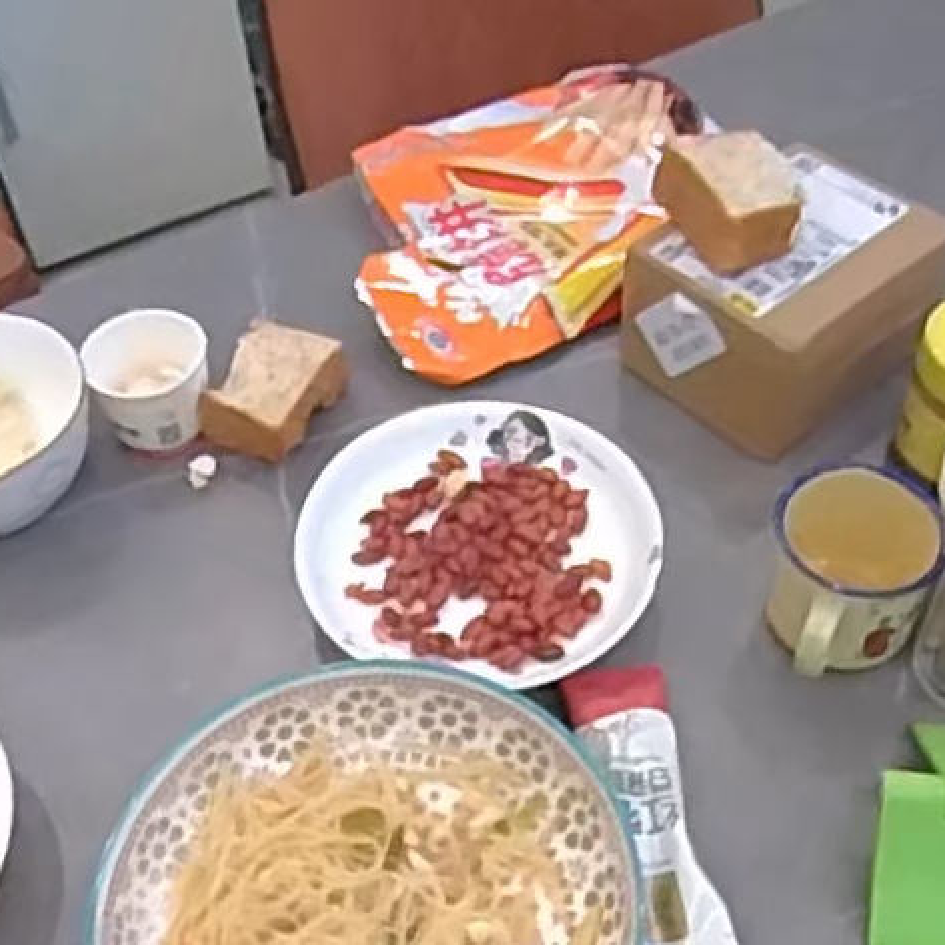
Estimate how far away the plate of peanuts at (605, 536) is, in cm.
66.0
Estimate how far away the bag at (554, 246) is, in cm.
83.3
